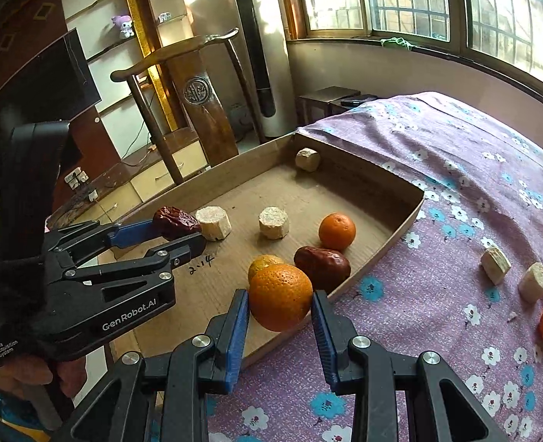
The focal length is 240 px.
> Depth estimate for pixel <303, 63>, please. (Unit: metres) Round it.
1.66 metres.
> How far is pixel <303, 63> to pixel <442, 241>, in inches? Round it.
78 inches.
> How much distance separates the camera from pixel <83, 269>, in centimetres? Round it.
10 centimetres.
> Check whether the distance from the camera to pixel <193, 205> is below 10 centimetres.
No.
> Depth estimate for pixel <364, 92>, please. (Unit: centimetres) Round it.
138 centimetres.
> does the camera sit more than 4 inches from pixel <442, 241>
Yes.
